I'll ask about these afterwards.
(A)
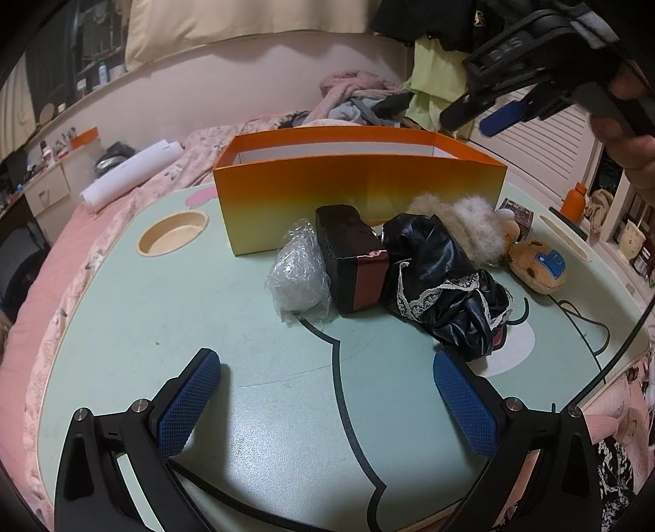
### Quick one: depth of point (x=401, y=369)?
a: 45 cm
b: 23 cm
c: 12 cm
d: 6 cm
c

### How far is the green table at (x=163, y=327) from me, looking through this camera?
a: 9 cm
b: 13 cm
b

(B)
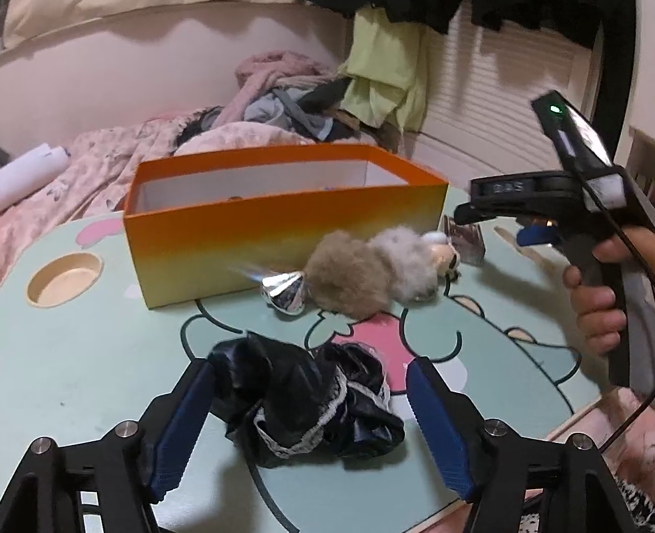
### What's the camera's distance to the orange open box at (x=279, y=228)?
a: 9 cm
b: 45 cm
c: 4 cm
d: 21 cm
d

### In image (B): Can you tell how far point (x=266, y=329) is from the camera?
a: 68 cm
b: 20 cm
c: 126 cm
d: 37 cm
b

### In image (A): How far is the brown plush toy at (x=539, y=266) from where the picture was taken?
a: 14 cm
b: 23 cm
a

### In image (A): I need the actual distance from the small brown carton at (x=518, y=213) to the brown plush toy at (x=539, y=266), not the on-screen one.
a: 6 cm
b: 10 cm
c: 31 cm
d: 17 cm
b

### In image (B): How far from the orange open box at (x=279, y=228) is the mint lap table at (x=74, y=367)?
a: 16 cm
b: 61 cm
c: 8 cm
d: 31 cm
a

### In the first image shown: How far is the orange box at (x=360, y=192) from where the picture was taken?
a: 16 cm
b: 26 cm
a

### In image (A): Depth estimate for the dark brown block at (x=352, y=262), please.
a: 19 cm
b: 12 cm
b

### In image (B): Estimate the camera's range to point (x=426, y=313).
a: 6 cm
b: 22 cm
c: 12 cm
b

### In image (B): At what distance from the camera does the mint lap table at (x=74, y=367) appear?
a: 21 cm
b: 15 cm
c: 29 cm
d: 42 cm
b

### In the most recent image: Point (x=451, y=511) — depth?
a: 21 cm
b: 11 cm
b

